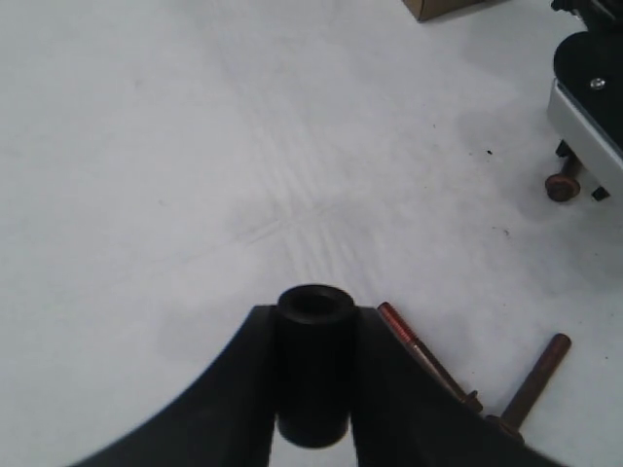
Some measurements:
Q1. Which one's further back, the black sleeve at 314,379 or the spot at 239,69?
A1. The spot at 239,69

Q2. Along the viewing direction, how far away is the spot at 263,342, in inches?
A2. About 3.7 in

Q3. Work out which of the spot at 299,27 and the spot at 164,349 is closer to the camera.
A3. The spot at 164,349

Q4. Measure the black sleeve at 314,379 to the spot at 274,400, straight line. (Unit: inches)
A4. About 0.4 in

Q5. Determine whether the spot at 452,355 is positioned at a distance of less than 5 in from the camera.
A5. No

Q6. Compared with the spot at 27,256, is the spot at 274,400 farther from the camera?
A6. No

